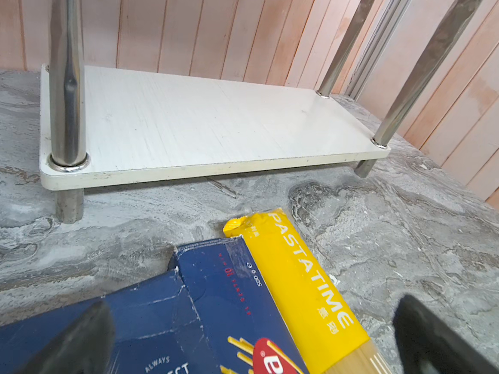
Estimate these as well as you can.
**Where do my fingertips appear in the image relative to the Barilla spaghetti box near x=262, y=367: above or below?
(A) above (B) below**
(A)

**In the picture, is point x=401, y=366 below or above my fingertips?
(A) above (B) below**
(B)

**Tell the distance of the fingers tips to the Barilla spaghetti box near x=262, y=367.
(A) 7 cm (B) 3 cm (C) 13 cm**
(C)

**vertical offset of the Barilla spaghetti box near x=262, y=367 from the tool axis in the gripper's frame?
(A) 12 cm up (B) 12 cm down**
(B)

